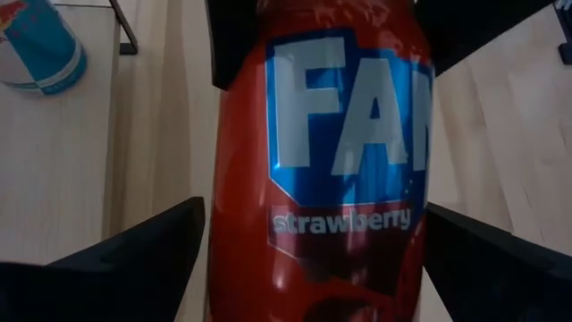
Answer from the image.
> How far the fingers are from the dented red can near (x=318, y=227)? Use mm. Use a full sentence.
The gap from the gripper tips to the dented red can near (x=318, y=227) is around 47 mm.
